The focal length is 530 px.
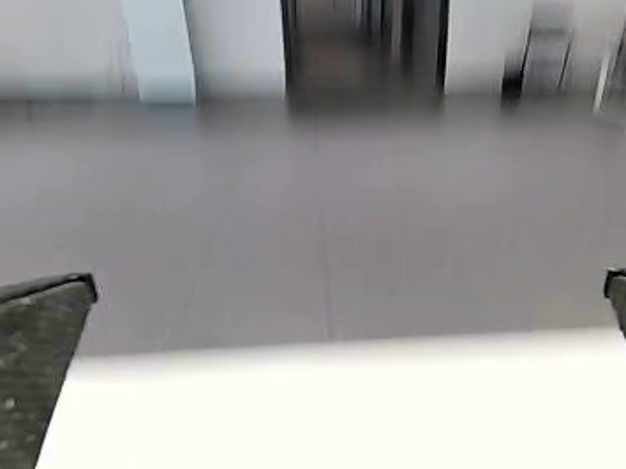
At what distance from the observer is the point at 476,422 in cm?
38.2

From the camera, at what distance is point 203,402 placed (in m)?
0.428

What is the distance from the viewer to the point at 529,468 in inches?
13.43

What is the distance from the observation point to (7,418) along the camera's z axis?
7.9 cm

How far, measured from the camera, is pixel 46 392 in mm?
88

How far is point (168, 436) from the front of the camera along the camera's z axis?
1.313 feet

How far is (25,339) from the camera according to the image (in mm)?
84

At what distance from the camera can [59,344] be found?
9.2 cm
